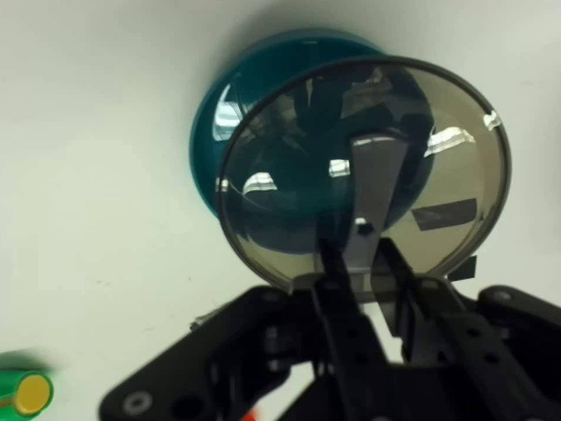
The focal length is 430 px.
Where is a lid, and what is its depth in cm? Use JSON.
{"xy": [367, 156], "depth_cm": 14.4}
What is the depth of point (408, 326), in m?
0.127
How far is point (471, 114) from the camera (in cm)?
14.8
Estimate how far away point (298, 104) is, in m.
0.145
